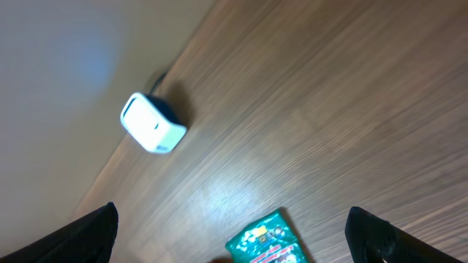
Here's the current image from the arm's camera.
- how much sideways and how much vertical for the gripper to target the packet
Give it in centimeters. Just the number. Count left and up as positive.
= -5.7, -27.1
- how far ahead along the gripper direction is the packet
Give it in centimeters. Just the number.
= 21.5
